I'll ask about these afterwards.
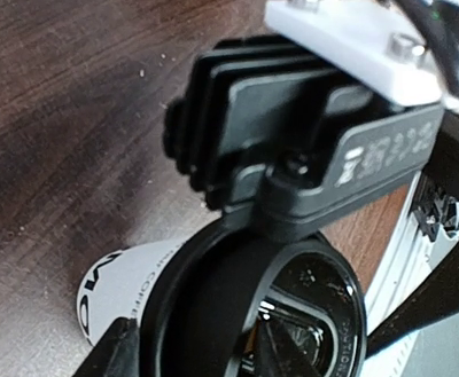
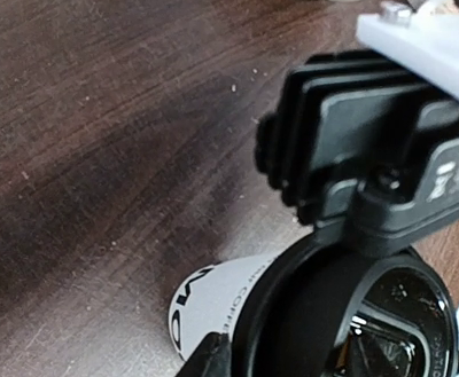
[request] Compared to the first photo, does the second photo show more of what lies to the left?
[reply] yes
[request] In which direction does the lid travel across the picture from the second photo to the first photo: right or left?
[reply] left
